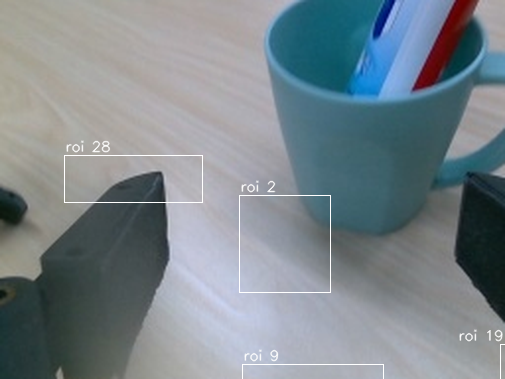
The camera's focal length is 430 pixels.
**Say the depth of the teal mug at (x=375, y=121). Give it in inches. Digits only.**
6.0

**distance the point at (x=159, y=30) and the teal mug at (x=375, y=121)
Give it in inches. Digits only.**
11.7

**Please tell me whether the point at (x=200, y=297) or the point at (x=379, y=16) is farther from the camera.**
point at (x=200, y=297)

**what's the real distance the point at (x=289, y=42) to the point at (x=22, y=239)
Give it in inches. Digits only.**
7.6

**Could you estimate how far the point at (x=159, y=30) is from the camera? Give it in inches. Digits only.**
15.4

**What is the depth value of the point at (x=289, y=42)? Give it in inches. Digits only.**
7.8

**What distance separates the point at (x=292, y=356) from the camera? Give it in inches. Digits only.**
7.7

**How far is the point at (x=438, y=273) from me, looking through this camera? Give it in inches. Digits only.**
8.2

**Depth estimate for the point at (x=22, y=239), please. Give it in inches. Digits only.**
10.3

